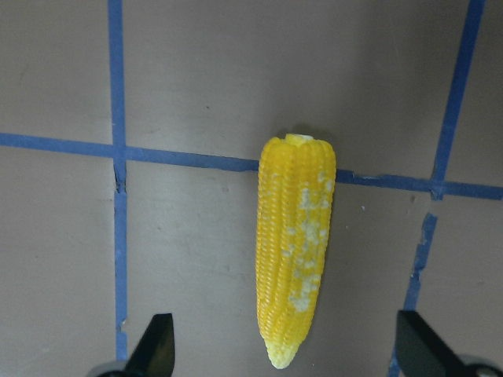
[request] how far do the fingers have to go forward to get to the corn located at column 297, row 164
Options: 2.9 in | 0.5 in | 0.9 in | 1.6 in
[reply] 2.9 in
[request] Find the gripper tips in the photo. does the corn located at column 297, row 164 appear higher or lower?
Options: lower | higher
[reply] higher
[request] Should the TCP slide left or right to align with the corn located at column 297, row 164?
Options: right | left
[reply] right
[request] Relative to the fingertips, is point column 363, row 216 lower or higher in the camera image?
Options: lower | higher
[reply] higher
